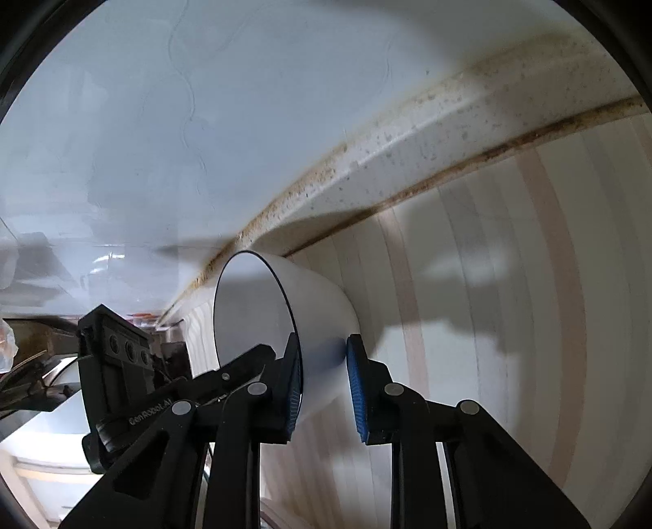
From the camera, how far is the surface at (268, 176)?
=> Roughly 12.5 centimeters.
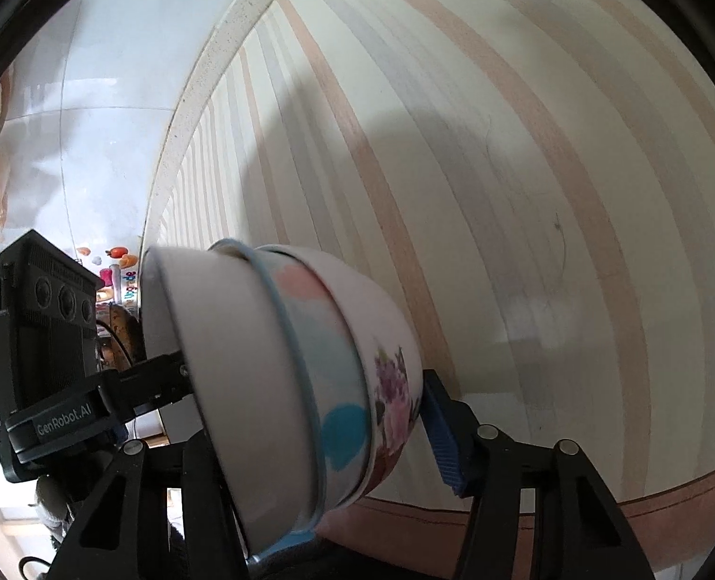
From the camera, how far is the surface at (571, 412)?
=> Roughly 8.1 centimeters.
